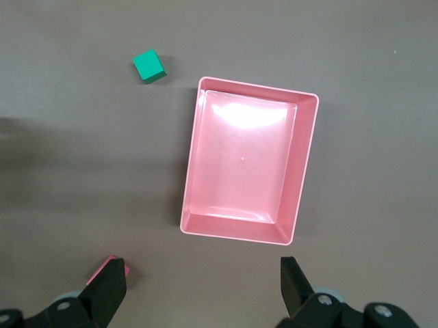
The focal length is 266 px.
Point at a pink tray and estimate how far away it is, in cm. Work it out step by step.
Pixel: (305, 157)
Endpoints: (239, 239), (259, 85)
Span in pixels = sqrt((259 - 239)^2 + (239 - 85)^2) = 155 px
True span ≈ 33.1 cm
Distance = focal length * true span / span in pixels = 266 * 33.1 / 155 = 56.8 cm
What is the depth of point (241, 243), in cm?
67.7
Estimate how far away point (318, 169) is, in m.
0.655
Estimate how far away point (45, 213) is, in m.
0.644
